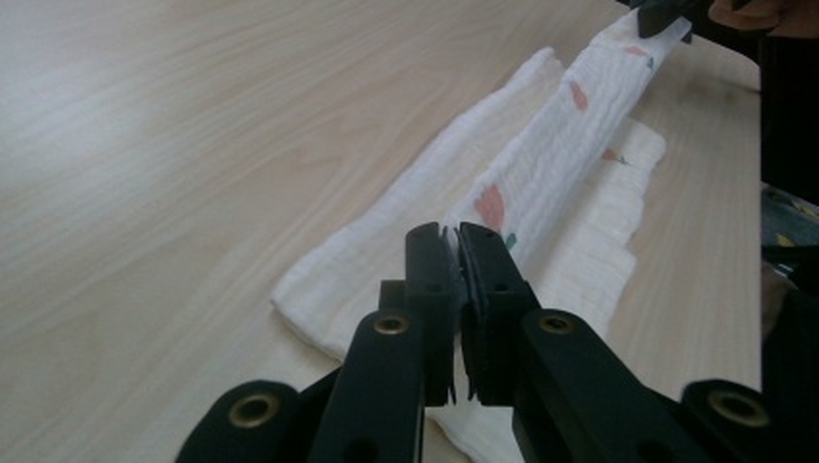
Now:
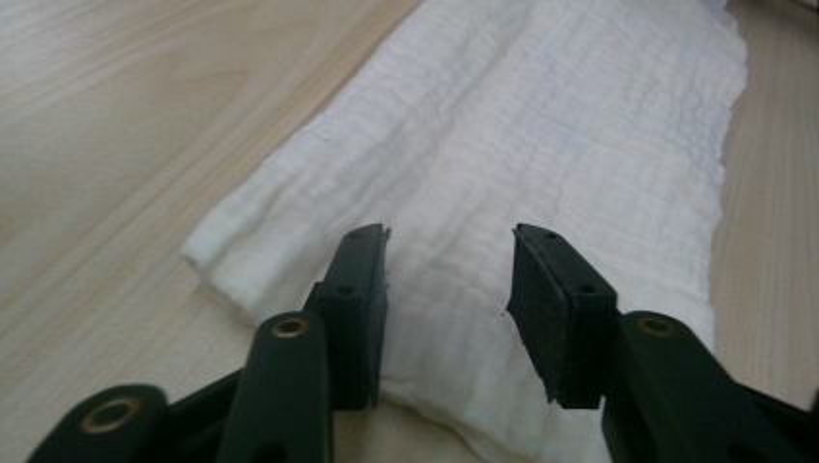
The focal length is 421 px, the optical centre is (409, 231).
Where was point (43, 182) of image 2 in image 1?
[236, 224]
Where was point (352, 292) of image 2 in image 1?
on the gripper
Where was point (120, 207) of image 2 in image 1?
[277, 238]
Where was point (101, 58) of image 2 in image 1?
[258, 154]
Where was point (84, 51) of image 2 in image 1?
[248, 150]
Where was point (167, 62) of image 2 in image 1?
[294, 155]
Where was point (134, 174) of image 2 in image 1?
[282, 220]
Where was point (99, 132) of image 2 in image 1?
[261, 196]
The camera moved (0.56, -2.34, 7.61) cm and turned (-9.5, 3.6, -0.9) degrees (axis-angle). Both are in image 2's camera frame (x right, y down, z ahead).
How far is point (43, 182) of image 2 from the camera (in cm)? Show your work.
Same point in image 1: (236, 224)
Lens distortion: small
Without the rotation = (236, 224) rotated by (9.5, -3.6, 0.9) degrees = (201, 149)
Disparity in x = 201 - 43 = 158 px
Pixels from centre = 201 - 409 = -208 px
Depth = (focal length × move right - pixels from centre × move ahead) / disparity = (421 × 0.56 - (-208) × 7.61) / 158 = (235.76 - (-1582.88)) / 158 = 1818.64 / 158 = 11.5 cm
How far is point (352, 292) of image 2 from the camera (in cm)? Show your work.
Same point in image 1: it moves with the camera, so can't triangulate
Estimated depth ≈ 7.3 cm
